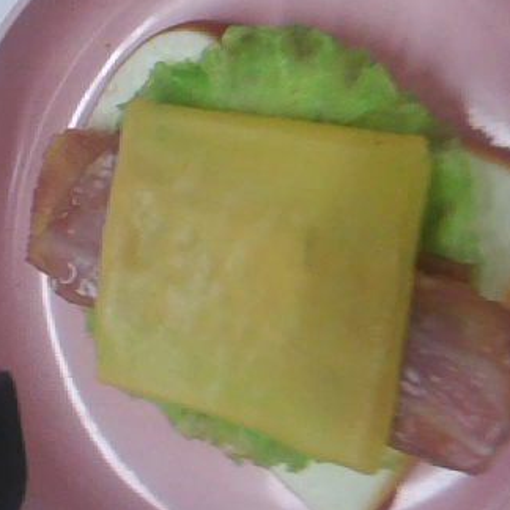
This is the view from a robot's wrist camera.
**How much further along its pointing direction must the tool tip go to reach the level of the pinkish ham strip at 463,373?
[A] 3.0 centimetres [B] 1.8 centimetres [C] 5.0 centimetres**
C

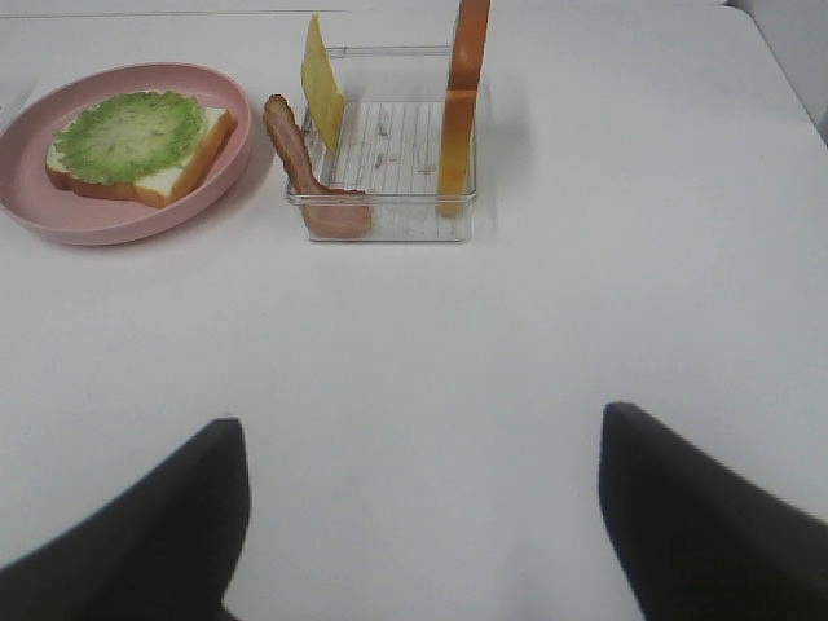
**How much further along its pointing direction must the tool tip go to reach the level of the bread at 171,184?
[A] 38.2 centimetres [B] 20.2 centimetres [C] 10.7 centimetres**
A

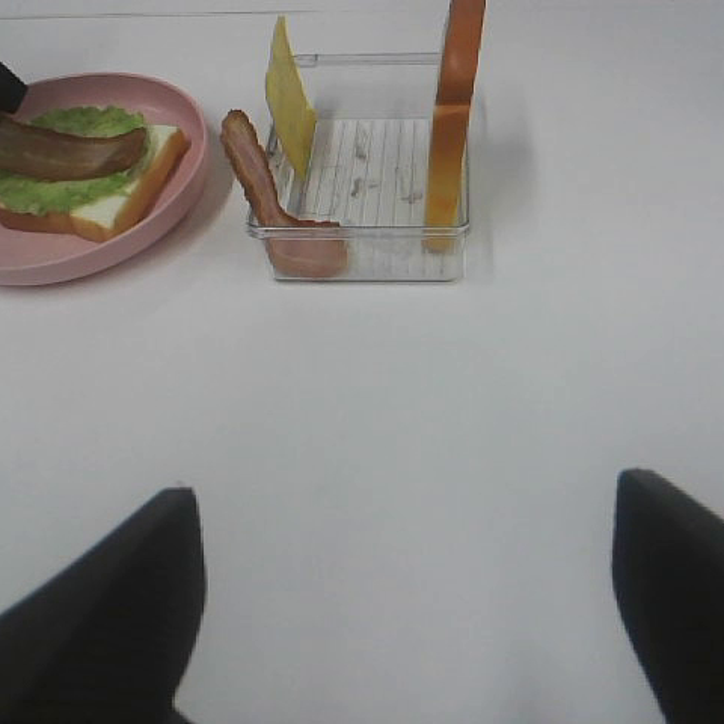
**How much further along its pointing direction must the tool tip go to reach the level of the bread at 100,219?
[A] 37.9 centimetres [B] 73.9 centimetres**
A

